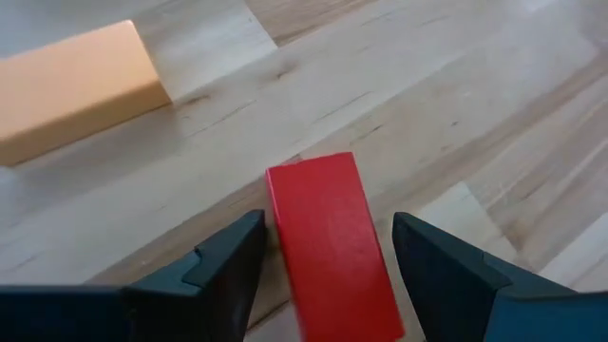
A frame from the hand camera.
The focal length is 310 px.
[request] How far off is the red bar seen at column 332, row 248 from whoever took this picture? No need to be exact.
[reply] 0.09 m
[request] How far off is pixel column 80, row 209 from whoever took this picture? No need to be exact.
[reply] 0.10 m
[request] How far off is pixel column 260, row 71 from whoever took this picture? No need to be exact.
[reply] 0.12 m
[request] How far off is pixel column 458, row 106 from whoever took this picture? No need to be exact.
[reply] 0.13 m
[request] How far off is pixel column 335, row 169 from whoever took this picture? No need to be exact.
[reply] 0.10 m
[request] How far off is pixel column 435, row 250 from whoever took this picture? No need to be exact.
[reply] 0.08 m
